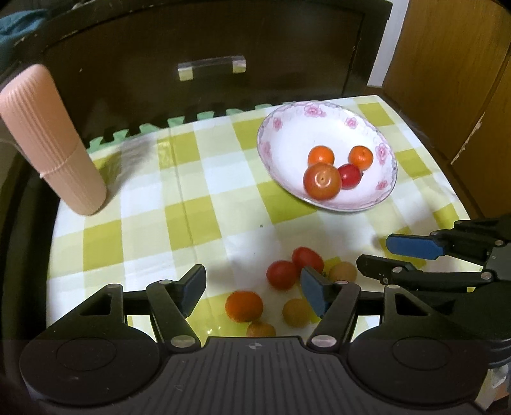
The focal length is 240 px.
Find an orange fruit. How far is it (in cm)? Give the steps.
Position in the image: (243, 305)
Edges: (224, 306), (263, 306)
Apparent size = 263 - 224 = 39 px
Physical size ≈ 3.3 cm
Distance from the camera = focal length · physical size / apparent size = 240 · 3.3 / 39 = 20.3 cm
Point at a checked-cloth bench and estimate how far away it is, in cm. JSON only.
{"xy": [153, 204], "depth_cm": 26.1}
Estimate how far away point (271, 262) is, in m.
0.24
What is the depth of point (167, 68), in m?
0.26
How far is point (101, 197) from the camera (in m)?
0.25
